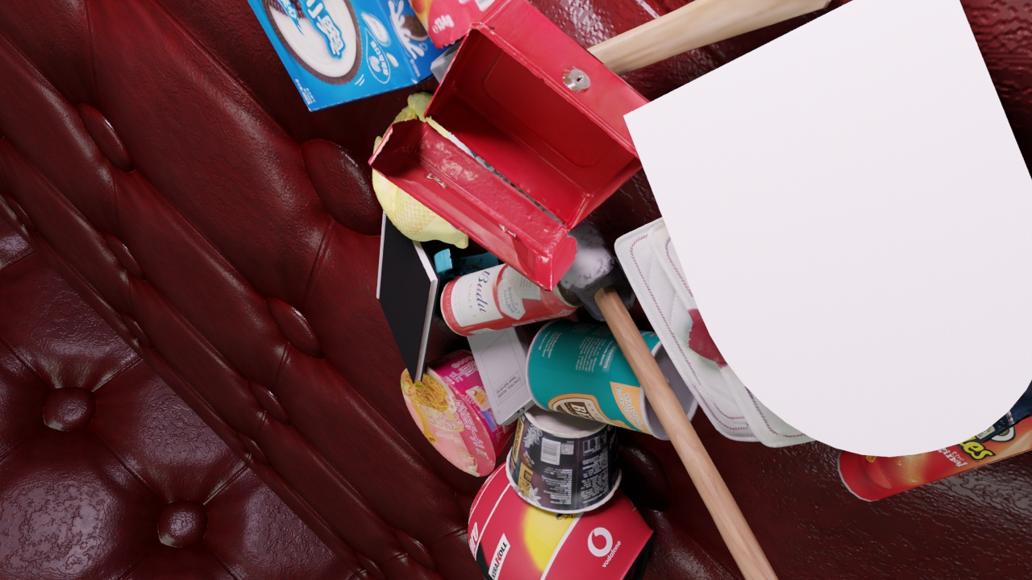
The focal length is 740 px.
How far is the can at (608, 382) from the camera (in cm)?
73.5
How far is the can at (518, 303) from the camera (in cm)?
77.0
